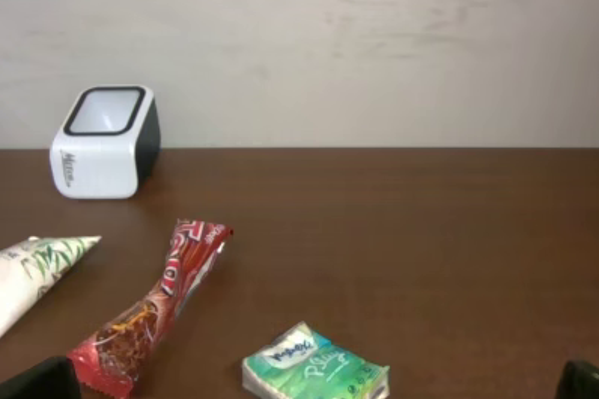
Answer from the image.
> If a divider is placed between the snack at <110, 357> and the teal packet at <313, 380>, on which side of it in the image does the teal packet at <313, 380> end up, right or left?
right
> Which half of the frame is the worse place to drop a tool that must not touch the snack, left or right?
left
